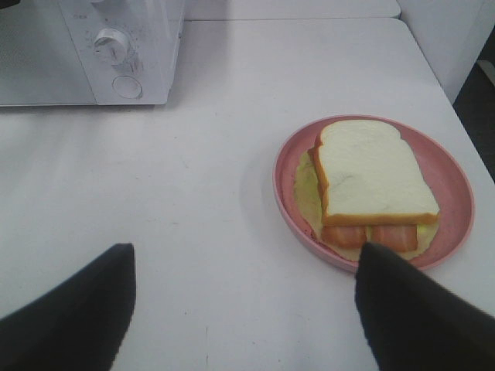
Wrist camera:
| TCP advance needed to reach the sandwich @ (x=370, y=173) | 10.4 in |
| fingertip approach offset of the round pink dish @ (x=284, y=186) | 11.5 in |
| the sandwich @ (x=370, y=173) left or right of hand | right |
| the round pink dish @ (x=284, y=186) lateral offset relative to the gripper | right 1.9 in |
